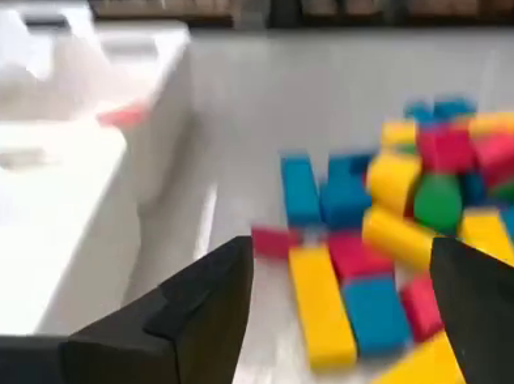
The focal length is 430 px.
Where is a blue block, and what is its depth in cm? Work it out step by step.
Location: (370, 295)
Opposite edges: (366, 279), (388, 353)
Apparent span = √((388 − 366)² + (353 − 279)²) = 77 px
Real span ≈ 4.2 cm
Depth = focal length × real span ÷ apparent span = 430 × 4.2 ÷ 77 = 23.5 cm
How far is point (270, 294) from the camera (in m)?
0.269
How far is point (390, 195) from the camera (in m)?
0.292
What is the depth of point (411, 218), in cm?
29.3
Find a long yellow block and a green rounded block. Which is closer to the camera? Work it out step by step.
Long yellow block: pixel (327, 329), depth ≈ 23.0 cm
Green rounded block: pixel (437, 201), depth ≈ 28.0 cm
Compare the depths: 23.0 < 28.0
Answer: long yellow block
